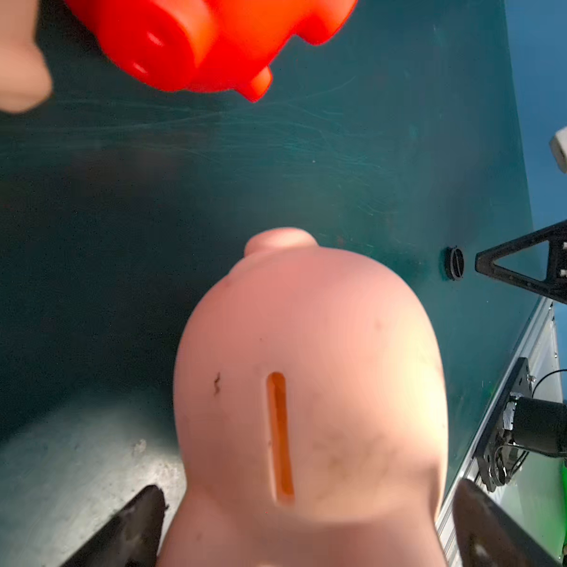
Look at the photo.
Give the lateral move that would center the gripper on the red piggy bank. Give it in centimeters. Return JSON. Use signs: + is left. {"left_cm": 3.1}
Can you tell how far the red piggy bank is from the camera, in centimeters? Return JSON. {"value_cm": 9.4}
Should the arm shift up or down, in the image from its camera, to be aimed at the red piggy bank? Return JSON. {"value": "up"}
